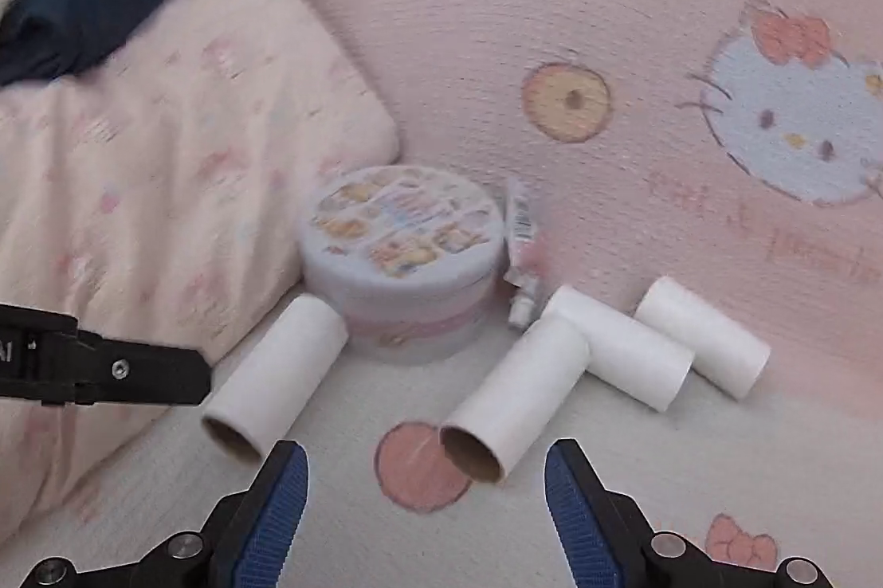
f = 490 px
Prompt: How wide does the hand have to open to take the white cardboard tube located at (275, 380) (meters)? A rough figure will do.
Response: roughly 0.04 meters

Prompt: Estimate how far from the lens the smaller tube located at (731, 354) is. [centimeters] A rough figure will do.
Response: Maybe 28 centimeters.

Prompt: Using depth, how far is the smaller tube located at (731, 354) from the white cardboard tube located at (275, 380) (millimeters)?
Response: It's about 285 millimeters.

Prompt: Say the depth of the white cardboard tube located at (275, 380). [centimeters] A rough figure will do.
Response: 25 centimeters or so.

